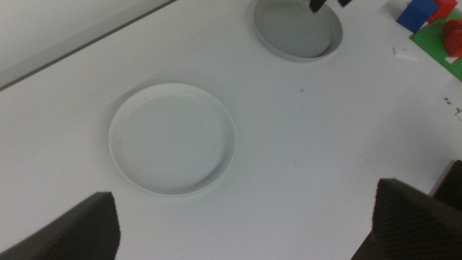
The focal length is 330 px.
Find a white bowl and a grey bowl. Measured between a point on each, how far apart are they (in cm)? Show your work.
White bowl: at (172, 139), depth: about 50.5 cm
Grey bowl: at (297, 29), depth: about 67.2 cm
Offset in the image plane: about 31.6 cm
Depth offset = 67.2 - 50.5 = 16.7 cm
Total distance = sqrt(offset in the image plane^2 + depth offset^2) = sqrt(31.6^2 + 16.7^2) = 35.7 cm
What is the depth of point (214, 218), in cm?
46.0
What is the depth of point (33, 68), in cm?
58.8
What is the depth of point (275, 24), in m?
0.668
